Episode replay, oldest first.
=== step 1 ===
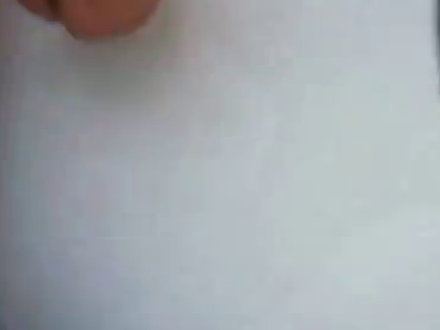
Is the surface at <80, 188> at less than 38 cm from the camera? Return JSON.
{"estimate": true}

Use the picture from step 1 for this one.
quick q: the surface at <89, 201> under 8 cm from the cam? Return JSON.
{"estimate": false}

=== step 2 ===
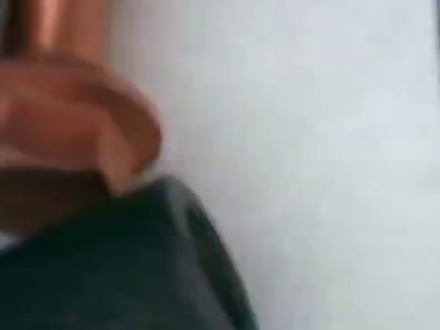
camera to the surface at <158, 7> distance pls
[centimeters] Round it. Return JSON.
{"estimate_cm": 12}

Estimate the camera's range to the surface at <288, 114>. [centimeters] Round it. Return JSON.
{"estimate_cm": 13}

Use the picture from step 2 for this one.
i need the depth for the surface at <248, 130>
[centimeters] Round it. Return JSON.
{"estimate_cm": 13}

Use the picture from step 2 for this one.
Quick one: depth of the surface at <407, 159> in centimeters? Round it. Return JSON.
{"estimate_cm": 13}

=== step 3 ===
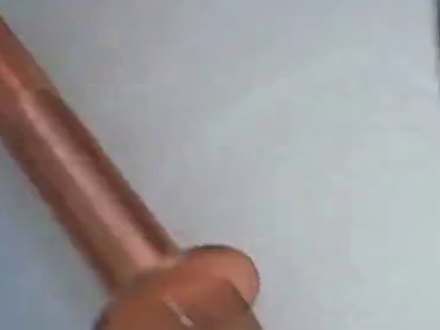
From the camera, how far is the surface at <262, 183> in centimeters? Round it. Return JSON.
{"estimate_cm": 18}

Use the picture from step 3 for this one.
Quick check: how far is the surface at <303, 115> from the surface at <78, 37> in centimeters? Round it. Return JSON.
{"estimate_cm": 7}

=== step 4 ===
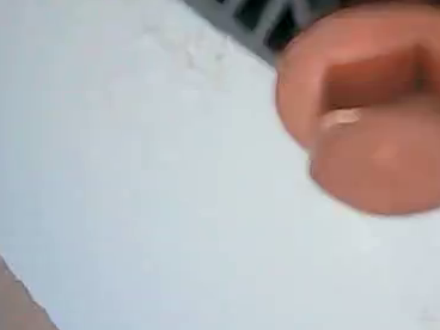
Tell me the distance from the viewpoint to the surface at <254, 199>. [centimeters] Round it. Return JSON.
{"estimate_cm": 20}

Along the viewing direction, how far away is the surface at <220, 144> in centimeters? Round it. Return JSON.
{"estimate_cm": 19}

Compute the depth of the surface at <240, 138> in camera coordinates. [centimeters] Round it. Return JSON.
{"estimate_cm": 19}

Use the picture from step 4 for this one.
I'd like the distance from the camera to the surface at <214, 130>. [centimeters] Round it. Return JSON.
{"estimate_cm": 19}

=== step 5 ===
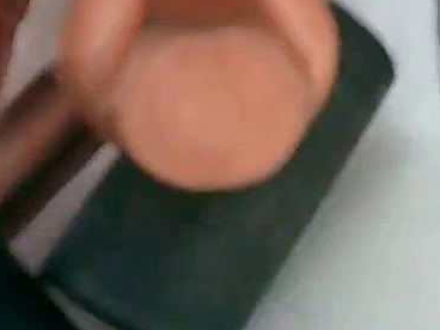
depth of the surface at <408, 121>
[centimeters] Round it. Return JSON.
{"estimate_cm": 14}

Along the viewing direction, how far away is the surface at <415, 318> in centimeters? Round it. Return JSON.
{"estimate_cm": 16}

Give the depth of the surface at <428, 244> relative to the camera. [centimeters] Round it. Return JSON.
{"estimate_cm": 15}

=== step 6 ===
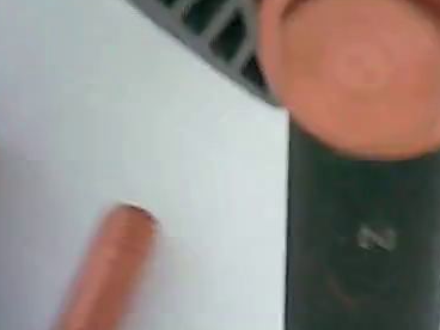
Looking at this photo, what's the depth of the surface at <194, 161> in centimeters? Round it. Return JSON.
{"estimate_cm": 21}

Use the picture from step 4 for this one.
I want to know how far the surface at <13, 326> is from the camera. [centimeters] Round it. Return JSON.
{"estimate_cm": 23}

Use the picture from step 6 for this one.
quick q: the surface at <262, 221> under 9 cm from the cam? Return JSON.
{"estimate": false}

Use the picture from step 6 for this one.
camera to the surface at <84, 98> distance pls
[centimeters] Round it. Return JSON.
{"estimate_cm": 20}

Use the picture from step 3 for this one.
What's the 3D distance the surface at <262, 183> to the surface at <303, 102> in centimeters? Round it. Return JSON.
{"estimate_cm": 3}

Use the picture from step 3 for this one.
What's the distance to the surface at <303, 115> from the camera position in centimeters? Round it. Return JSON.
{"estimate_cm": 17}

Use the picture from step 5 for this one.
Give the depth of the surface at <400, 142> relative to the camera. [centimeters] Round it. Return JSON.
{"estimate_cm": 14}

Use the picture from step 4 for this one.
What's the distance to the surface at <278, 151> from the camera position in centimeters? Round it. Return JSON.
{"estimate_cm": 19}

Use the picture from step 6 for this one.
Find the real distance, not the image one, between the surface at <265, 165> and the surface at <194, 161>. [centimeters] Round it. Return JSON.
{"estimate_cm": 3}

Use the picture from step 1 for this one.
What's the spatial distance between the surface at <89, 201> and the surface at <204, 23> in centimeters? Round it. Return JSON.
{"estimate_cm": 6}

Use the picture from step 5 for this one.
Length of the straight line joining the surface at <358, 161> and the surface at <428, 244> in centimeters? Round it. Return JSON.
{"estimate_cm": 3}

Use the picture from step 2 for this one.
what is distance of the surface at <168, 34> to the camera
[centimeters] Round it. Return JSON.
{"estimate_cm": 12}

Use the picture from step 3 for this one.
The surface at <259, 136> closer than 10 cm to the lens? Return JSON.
{"estimate": false}

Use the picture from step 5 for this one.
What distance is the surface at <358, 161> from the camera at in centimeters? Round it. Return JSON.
{"estimate_cm": 14}

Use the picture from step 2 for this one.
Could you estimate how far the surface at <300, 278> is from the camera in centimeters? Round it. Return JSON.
{"estimate_cm": 14}

